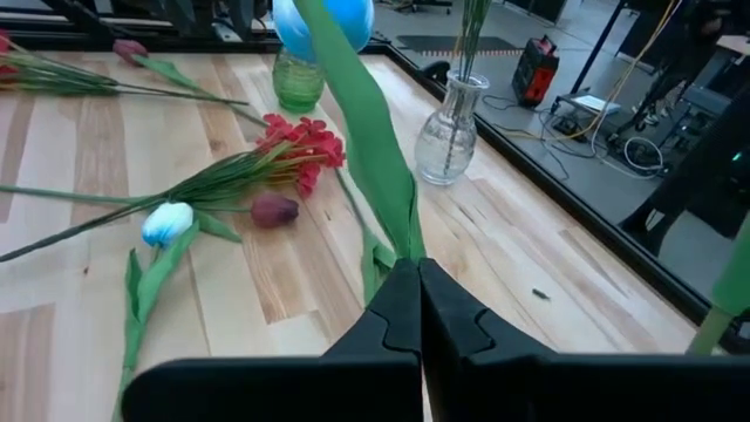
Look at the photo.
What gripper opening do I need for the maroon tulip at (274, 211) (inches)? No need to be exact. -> 2
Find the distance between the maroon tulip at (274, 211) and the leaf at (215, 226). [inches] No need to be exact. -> 2
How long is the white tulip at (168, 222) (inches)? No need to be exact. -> 2
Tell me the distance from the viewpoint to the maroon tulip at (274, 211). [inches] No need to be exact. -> 15
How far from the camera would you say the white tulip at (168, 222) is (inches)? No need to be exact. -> 13
